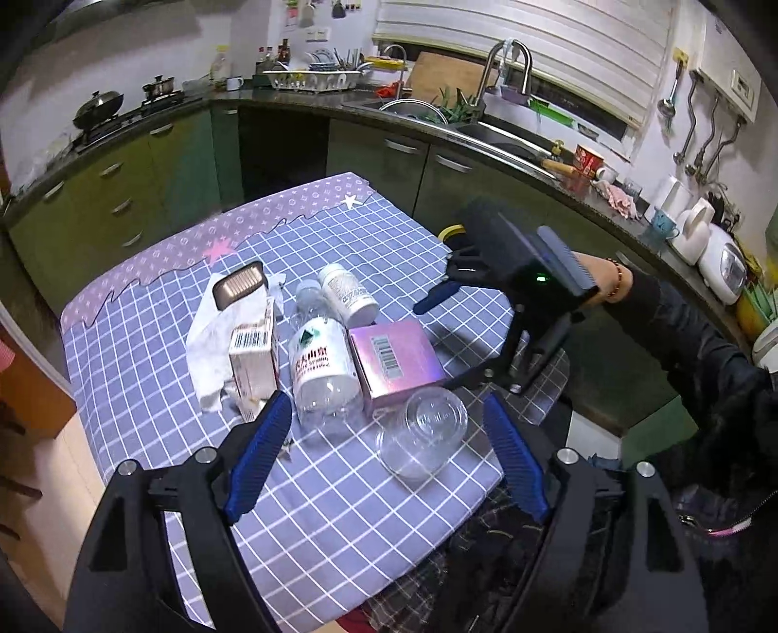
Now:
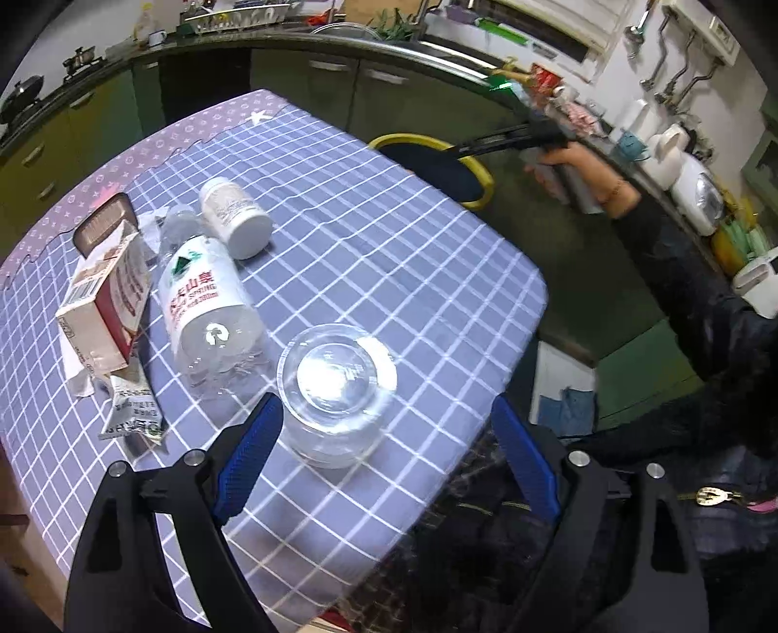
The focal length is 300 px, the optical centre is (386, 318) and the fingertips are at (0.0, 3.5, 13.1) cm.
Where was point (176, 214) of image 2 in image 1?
[305, 288]
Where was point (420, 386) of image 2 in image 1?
[462, 447]
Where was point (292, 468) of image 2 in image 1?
[365, 493]
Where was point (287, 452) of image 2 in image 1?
[360, 479]
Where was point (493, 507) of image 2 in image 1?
[514, 532]
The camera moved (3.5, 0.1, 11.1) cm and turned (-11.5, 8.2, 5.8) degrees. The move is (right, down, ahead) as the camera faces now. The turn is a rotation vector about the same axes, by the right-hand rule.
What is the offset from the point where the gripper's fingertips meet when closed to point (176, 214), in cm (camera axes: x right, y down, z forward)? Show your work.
Same point in image 1: (305, 288)
Lens distortion: too large to triangulate
Depth ≈ 20.2 cm
Right of the camera ≈ -18.2 cm
Down from the camera ≈ -9.0 cm
Offset = (right, down, depth) − fingertips = (-18.2, -9.0, 20.2) − (0.0, 3.5, 13.1) = (-18.2, -12.5, 7.1) cm
Between the fingers? no
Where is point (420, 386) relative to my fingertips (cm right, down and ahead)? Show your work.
Same point in image 1: (462, 447)
Lens distortion: too large to triangulate
Depth ≈ 21.8 cm
Right of the camera ≈ 2.6 cm
Down from the camera ≈ 5.1 cm
Offset = (right, down, depth) − fingertips = (2.6, 5.1, 21.8) − (0.0, 3.5, 13.1) = (2.6, 1.6, 8.7) cm
Between the fingers? no
